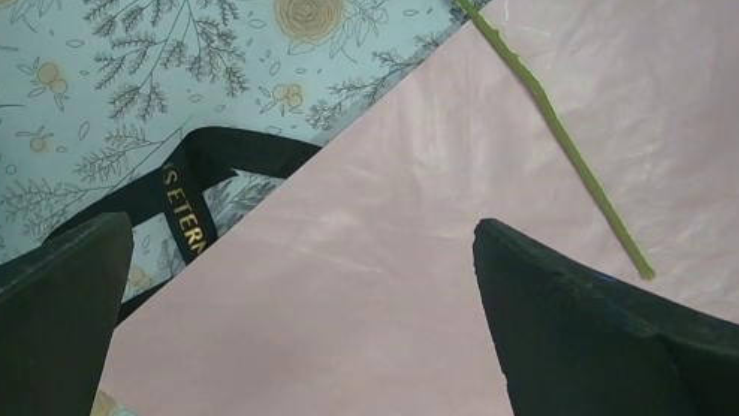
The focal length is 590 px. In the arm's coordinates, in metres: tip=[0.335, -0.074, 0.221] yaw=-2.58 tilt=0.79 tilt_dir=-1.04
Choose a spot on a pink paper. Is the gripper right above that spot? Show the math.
Pink paper: at (314, 368)
Going straight down, the gripper lands at: (293, 159)
Error right in the picture: about 0.014 m
Error up in the picture: about -0.129 m
Picture right, in the arm's axes = (cos(yaw), sin(yaw)) = (cos(-2.58), sin(-2.58)) = (-0.846, -0.533)
Picture up, in the arm's axes = (-sin(yaw), cos(yaw)) = (0.533, -0.846)
Move = error right * picture right + error up * picture up = 0.014 * (-0.846, -0.533) + (-0.129) * (0.533, -0.846) = (-0.081, 0.102) m
Target = tip + move = (0.335, -0.074) + (-0.081, 0.102) = (0.254, 0.028) m
Distance to move = sqrt((-0.081)^2 + 0.102^2) = 0.130 m
Lined up (within 0.02 m)? 0.130 >= 0.02, so no
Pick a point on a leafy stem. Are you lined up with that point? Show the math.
Leafy stem: at (578, 159)
Going straight down, the gripper lands at: (293, 159)
Error right in the picture: about 0.170 m
Error up in the picture: about 0.002 m
Picture right, in the arm's axes = (cos(yaw), sin(yaw)) = (cos(-2.58), sin(-2.58)) = (-0.846, -0.533)
Picture up, in the arm's axes = (-sin(yaw), cos(yaw)) = (0.533, -0.846)
Move = error right * picture right + error up * picture up = 0.170 * (-0.846, -0.533) + 0.002 * (0.533, -0.846) = (-0.143, -0.092) m
Target = tip + move = (0.335, -0.074) + (-0.143, -0.092) = (0.192, -0.166) m
Distance to move = sqrt((-0.143)^2 + (-0.092)^2) = 0.170 m
Lined up (within 0.02 m)? 0.170 >= 0.02, so no
